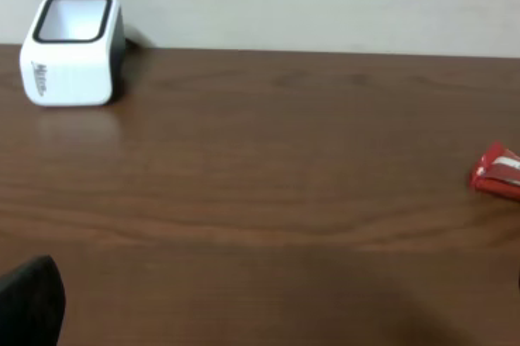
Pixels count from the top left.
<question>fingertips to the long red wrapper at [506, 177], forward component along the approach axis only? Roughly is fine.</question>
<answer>24 cm</answer>
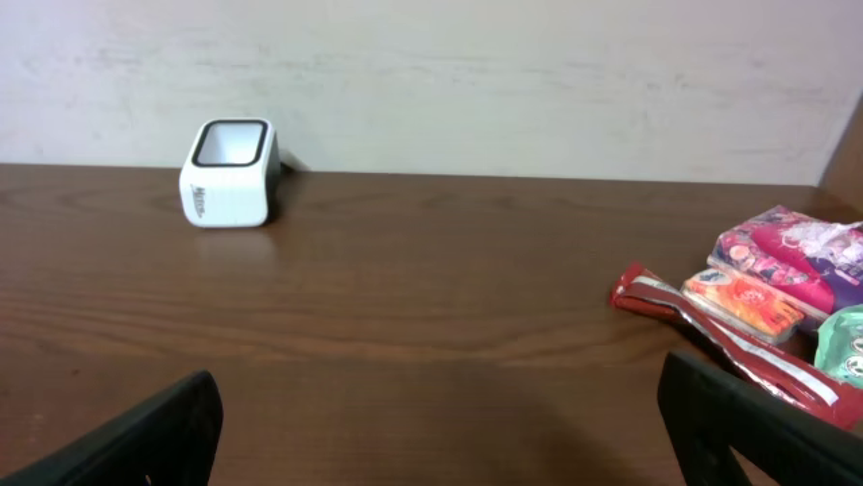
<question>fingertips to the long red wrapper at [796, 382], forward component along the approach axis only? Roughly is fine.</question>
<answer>15 cm</answer>
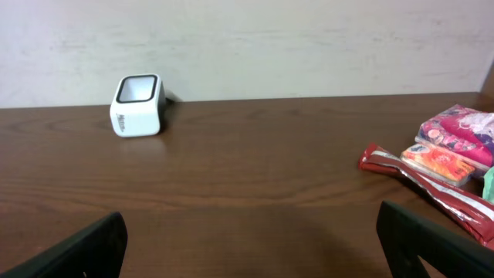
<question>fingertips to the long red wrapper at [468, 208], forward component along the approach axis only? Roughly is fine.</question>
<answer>15 cm</answer>
